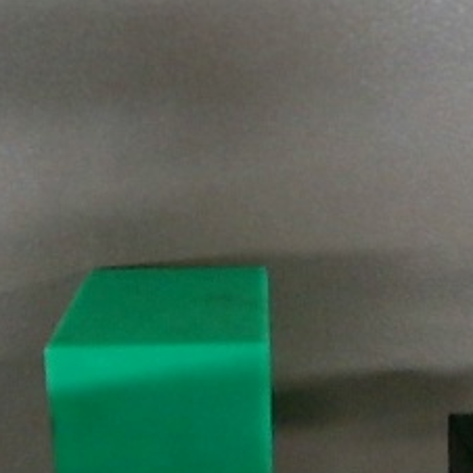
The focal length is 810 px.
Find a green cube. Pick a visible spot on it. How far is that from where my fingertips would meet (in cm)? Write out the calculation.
Where the fingertips would meet: pixel (211, 430), depth ≈ 16.4 cm
Green cube: pixel (160, 350), depth ≈ 12.9 cm
Forward = object depth - fingertip depth = 12.9 - 16.4 = -3.5 cm
Right of the fingertips ≈ -0.6 cm
Down from the fingertips ≈ -2.5 cm
Straight-line distance = sqrt(forward^2 + right^2 + down^2) = sqrt((-3.5)^2 + (-0.6)^2 + (-2.5)^2) = 4.3 cm
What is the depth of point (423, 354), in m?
0.163
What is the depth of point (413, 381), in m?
0.164
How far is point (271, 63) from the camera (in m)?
0.151
